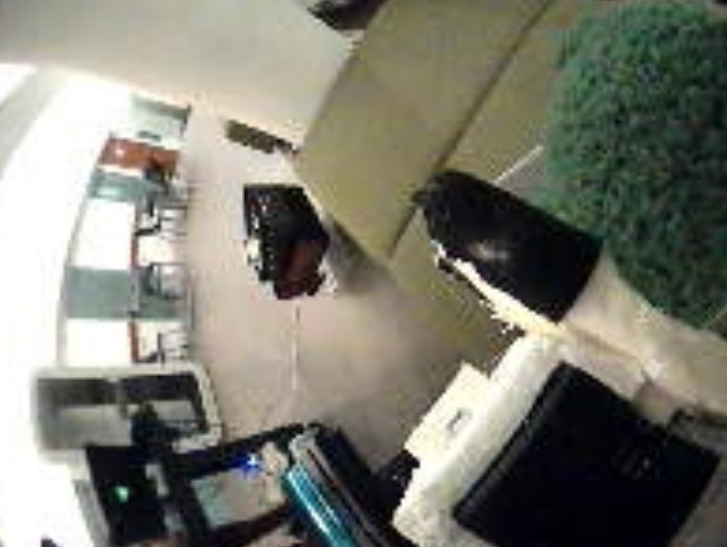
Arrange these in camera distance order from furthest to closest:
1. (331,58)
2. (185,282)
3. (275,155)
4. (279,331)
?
(185,282)
(275,155)
(279,331)
(331,58)

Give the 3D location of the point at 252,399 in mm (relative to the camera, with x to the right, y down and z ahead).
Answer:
(-954, 1036, 2235)

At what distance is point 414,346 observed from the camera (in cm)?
110.1

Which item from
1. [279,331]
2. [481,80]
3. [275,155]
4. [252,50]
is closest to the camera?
[481,80]

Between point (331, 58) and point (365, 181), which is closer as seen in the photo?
point (365, 181)

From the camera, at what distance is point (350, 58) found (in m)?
0.788

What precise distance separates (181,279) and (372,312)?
4.652 m

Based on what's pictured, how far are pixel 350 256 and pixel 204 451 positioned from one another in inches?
43.70

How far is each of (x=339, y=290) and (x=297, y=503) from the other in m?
1.106

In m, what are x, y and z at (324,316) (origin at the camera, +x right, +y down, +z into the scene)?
(-0.215, 0.231, 1.529)

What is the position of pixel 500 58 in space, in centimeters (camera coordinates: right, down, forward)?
(25.3, -43.8, 42.7)

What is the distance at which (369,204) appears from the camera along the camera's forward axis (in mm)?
668

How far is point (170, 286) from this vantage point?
450.4 centimetres

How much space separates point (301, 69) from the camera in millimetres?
897

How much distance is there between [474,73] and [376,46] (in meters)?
0.400

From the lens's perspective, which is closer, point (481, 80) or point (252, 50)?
point (481, 80)

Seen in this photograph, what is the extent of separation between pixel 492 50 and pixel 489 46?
1.6 centimetres

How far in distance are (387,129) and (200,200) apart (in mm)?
4347

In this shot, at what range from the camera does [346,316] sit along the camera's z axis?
4.587 feet

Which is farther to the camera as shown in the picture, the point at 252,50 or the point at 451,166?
the point at 252,50

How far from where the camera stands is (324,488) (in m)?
0.326

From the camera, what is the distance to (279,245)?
109.4cm

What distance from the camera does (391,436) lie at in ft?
3.808
